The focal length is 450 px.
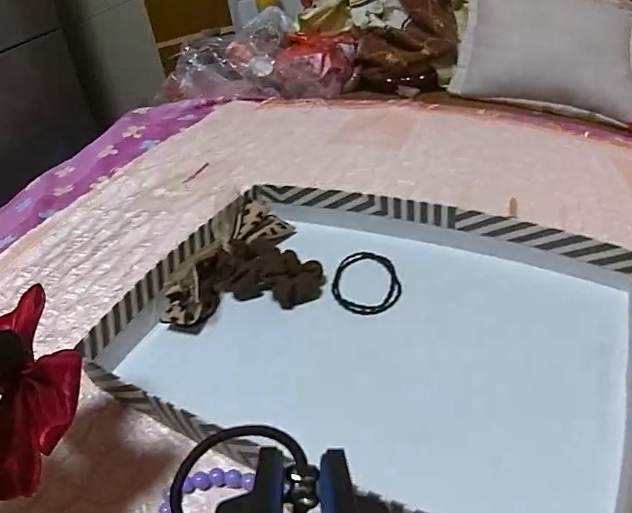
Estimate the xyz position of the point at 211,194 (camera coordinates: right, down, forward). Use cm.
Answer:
(-11.9, -7.3, 50.4)

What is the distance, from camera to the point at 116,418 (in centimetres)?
25.1

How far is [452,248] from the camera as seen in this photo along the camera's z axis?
340 mm

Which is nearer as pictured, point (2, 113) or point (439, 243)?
point (439, 243)

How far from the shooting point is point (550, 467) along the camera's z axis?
0.184 meters

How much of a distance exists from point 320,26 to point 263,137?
55.3 centimetres

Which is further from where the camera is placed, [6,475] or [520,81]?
[520,81]

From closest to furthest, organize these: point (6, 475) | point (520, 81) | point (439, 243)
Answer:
1. point (6, 475)
2. point (439, 243)
3. point (520, 81)

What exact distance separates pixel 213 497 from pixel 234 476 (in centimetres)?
1.6

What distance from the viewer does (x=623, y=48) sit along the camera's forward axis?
71.4 cm

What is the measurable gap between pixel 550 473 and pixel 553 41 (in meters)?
0.888

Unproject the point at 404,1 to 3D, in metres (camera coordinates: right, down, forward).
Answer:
(0.197, -0.578, 0.876)

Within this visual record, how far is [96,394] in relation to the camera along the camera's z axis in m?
0.270

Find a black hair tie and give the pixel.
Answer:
(234,454)

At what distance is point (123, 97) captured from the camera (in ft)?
5.373

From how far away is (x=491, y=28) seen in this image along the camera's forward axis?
83.2cm

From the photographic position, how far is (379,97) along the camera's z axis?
2.905 ft

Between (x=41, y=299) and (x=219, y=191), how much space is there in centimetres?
33.3
